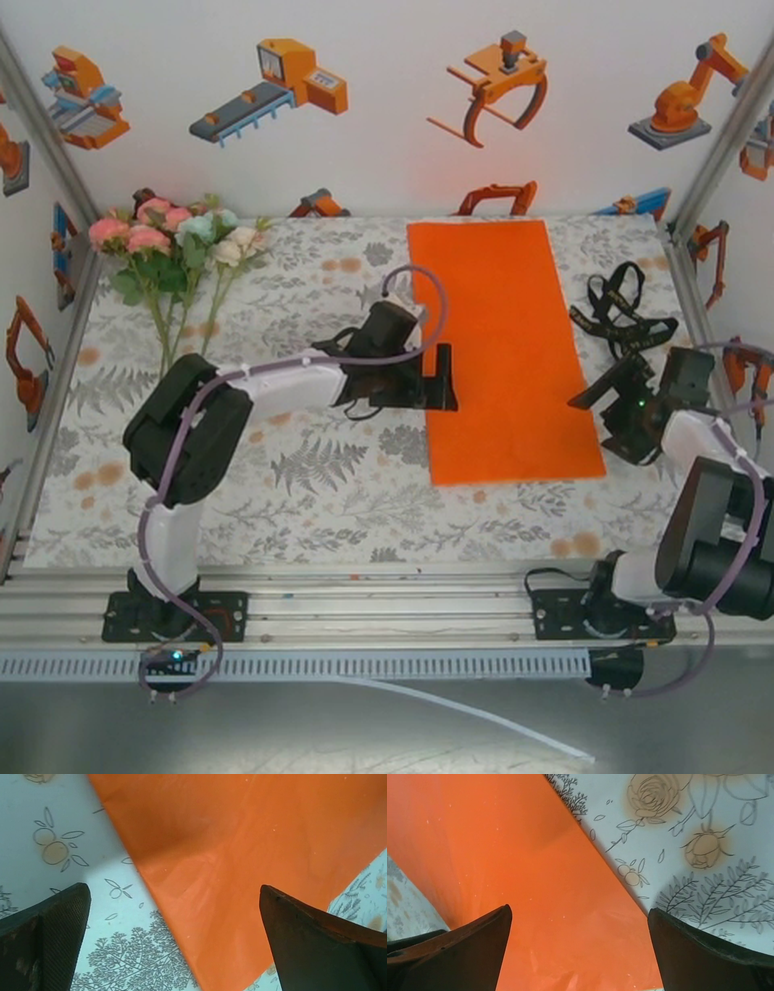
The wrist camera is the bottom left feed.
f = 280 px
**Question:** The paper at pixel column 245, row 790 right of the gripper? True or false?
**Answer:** true

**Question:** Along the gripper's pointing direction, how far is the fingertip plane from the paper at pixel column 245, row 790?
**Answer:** 7.4 centimetres

